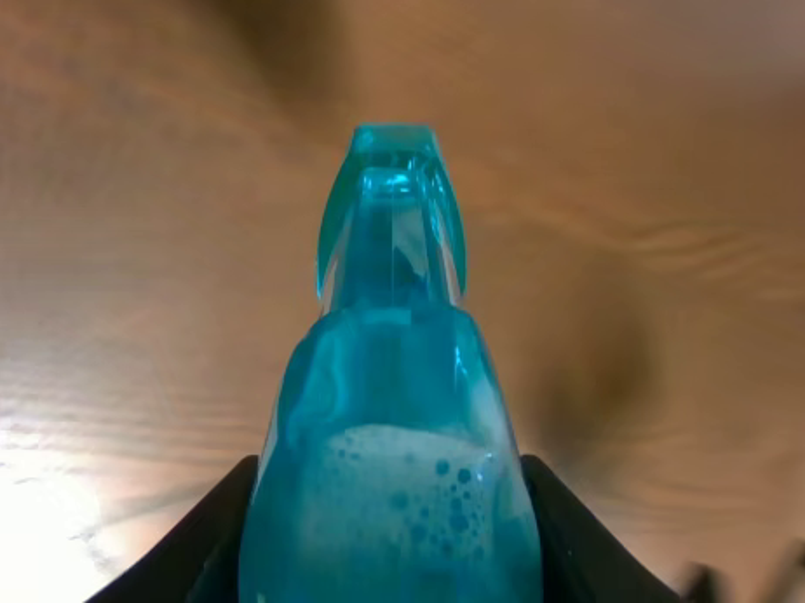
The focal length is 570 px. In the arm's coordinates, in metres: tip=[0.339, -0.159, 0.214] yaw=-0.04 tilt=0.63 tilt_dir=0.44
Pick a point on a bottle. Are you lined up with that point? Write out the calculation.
Bottle: pixel (391, 518)
Going straight down, the gripper lands at: (132, 289)
Gap right in the picture ≈ -0.011 m, ignoring height (the point only appears right of the landing spot because of the viewpoint)
Gap up in the picture ≈ 0.010 m, ignoring height (the point only appears below the landing spot because of the viewpoint)
Picture right, in the arm's axes = (cos(yaw), sin(yaw)) = (cos(-0.04), sin(-0.04)) = (0.999, -0.040)
Picture up, in the arm's axes = (-sin(yaw), cos(yaw)) = (0.040, 0.999)
Move = gap right · picture right + gap up · picture up = -0.011 · (0.999, -0.040) + 0.010 · (0.040, 0.999) = (-0.011, 0.010) m
Goal = tip + move = (0.339, -0.159) + (-0.011, 0.010) = (0.328, -0.149) m
Distance to move = √((-0.011)² + 0.010²) = 0.015 m
Lined up (within 0.02 m)? 0.015 < 0.02, so yes
